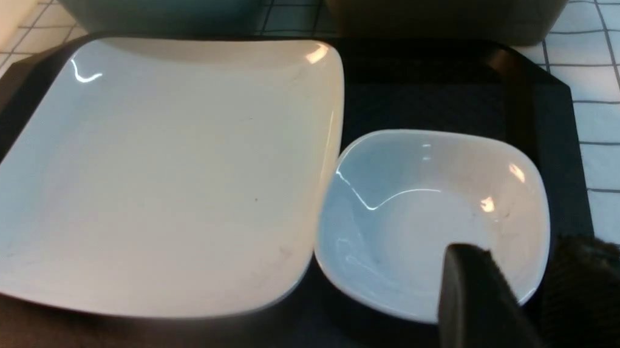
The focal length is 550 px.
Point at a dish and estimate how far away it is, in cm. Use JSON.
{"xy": [418, 214], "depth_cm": 35.1}
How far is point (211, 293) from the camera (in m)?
0.331
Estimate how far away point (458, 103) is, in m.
0.416
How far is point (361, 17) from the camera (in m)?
0.438
